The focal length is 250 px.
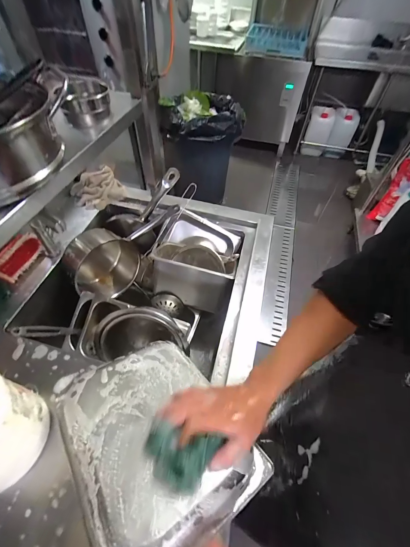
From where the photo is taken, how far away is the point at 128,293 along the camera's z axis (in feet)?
2.76

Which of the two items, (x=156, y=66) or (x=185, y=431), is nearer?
(x=185, y=431)

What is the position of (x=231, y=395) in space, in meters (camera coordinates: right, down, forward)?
(0.040, 0.185, 0.375)

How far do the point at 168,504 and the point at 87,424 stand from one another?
16.5 centimetres

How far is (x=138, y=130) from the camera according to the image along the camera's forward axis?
2.413 ft

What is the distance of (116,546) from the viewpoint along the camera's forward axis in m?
0.28

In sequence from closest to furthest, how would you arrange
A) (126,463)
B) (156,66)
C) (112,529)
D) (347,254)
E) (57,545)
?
(112,529) → (126,463) → (57,545) → (156,66) → (347,254)

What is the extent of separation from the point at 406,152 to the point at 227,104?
4.015ft

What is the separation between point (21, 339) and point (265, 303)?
1299 millimetres

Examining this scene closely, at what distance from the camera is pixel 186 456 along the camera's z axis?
327 millimetres

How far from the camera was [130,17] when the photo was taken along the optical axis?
0.52 metres

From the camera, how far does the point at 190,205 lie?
0.81 meters

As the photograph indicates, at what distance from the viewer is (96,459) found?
347 mm

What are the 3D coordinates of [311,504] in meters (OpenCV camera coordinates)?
(0.138, 0.300, 0.322)

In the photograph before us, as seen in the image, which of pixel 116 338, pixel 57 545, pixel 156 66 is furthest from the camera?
pixel 156 66

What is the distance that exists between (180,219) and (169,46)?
134.2cm

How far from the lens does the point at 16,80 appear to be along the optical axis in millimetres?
423

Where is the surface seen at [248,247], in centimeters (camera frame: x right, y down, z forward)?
(14.4, -8.6, 81.9)

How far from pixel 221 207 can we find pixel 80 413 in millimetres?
679

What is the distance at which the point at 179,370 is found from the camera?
0.47 metres

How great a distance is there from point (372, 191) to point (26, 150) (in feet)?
6.60

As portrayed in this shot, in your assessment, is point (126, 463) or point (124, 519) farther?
point (126, 463)

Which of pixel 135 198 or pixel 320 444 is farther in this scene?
pixel 135 198
